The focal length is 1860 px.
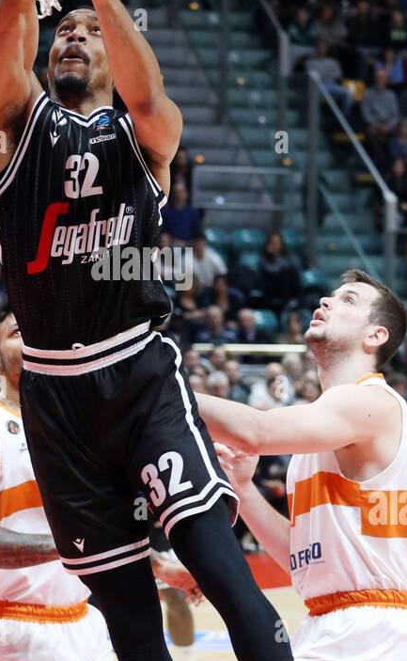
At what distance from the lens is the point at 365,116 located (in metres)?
21.2

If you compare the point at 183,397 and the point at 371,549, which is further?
the point at 371,549

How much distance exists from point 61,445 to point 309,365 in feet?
40.7

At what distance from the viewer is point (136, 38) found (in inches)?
174

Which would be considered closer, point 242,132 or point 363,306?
point 363,306

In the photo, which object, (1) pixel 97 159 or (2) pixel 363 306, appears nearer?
(1) pixel 97 159

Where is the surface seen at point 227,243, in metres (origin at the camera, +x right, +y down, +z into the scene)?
(0.24, -0.87, 18.56)

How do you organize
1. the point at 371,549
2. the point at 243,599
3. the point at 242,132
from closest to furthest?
the point at 243,599 → the point at 371,549 → the point at 242,132

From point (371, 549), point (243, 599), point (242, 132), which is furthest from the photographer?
point (242, 132)

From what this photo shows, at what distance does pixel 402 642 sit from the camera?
5522 millimetres

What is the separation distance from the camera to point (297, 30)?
22026mm

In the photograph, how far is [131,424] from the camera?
4484 mm

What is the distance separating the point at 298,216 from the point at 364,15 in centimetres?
403

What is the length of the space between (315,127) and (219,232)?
1783mm

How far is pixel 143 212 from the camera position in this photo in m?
4.61

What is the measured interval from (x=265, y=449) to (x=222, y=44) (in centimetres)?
1529

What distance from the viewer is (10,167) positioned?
4.63m

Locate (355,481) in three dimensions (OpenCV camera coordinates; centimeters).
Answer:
(46, 45, 558)

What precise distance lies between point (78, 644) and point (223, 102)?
14.1 meters

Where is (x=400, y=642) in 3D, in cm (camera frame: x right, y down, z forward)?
(58, 92, 551)

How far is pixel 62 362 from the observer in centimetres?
457

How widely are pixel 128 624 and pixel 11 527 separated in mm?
1684

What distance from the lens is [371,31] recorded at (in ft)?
73.2
